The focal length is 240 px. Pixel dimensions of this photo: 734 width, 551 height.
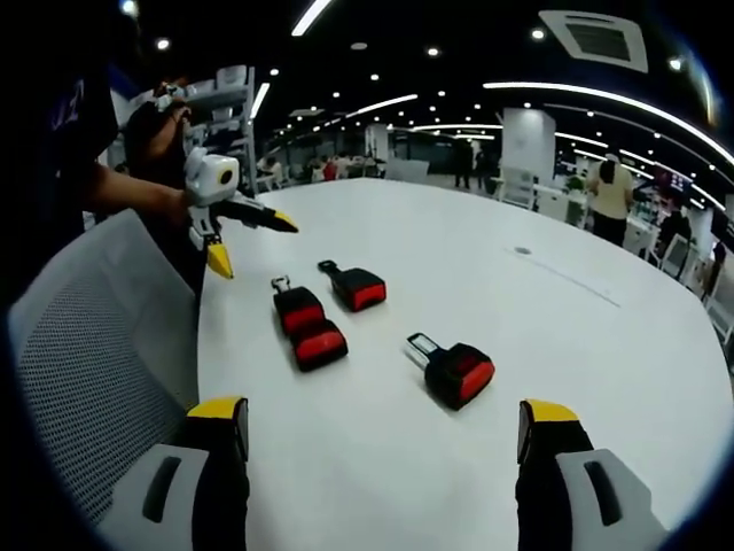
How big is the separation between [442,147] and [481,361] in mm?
6352

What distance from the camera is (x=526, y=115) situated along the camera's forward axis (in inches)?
148.40

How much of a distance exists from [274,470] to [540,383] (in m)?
0.25

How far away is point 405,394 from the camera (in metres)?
0.20

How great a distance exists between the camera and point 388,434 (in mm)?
166

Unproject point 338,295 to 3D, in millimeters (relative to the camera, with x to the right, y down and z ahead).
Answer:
(-51, 14, 331)

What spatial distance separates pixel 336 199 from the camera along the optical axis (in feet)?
3.32

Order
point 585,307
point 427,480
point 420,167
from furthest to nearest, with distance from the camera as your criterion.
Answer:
point 420,167, point 585,307, point 427,480

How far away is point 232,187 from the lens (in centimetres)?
29.5

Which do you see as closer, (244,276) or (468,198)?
(244,276)

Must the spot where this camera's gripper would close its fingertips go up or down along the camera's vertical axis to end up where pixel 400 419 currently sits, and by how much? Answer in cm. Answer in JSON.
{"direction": "down", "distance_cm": 4.9}

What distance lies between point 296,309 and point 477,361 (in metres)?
0.19

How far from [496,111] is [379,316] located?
6.54 metres

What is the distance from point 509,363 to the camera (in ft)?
0.72

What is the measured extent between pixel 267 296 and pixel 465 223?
1.823 ft

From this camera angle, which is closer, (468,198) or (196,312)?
(196,312)

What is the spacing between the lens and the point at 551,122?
350.8cm

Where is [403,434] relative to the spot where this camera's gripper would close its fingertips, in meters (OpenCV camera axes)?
(0.017, 0.056, 0.040)

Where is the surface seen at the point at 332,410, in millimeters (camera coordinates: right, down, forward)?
(-38, 107, 186)

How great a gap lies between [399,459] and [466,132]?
6841 mm

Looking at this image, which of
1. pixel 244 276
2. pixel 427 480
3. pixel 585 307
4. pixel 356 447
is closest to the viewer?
pixel 427 480

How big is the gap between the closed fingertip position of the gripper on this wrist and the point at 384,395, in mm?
83

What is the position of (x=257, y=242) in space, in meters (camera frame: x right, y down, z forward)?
(-0.305, -0.108, 0.566)

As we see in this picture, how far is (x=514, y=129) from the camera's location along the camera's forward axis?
13.598 ft

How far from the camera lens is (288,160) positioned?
5113 mm

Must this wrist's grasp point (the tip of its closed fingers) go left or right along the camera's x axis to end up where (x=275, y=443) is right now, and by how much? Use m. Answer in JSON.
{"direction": "left", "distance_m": 0.085}

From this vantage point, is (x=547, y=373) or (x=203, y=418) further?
(x=547, y=373)
